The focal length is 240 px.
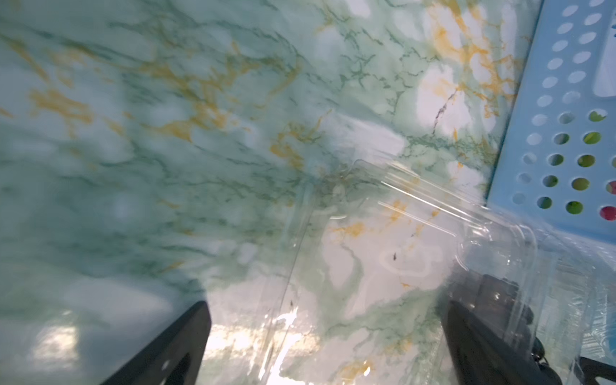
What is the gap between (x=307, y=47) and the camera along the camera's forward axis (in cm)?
10.8

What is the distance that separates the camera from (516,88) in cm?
19.5

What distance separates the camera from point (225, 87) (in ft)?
0.313

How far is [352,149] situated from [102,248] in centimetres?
11.0

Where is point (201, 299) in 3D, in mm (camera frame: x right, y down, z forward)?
(-43, 41, 105)

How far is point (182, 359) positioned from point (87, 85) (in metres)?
0.091

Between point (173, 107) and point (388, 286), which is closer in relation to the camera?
point (173, 107)

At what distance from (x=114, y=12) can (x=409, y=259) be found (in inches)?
7.23

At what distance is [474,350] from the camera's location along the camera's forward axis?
0.073 meters

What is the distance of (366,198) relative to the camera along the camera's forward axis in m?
0.137

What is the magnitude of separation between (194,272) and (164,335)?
2.3 cm

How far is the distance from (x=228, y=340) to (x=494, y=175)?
22.1cm

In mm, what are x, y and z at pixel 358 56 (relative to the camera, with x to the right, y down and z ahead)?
(27, -66, 120)

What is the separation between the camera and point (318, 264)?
12.8 centimetres

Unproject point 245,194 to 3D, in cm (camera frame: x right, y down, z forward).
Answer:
(-2.7, 0.0, 10.6)

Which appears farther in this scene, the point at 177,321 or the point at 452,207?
the point at 452,207

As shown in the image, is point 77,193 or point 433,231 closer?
point 77,193

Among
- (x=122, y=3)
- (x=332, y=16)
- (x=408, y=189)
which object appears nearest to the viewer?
(x=122, y=3)

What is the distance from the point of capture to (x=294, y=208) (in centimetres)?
11.7

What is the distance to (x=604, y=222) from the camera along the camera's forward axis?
131mm

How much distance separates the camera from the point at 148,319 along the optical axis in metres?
0.097

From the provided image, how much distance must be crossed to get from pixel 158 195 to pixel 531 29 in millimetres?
305

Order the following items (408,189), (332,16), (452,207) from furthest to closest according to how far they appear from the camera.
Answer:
1. (452,207)
2. (408,189)
3. (332,16)
